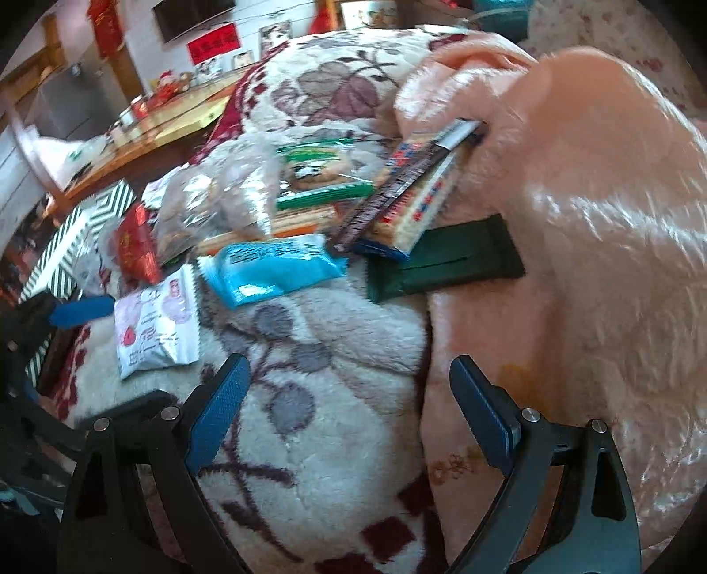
how wide would u say the blue milk-biscuit packet is

0.031 metres

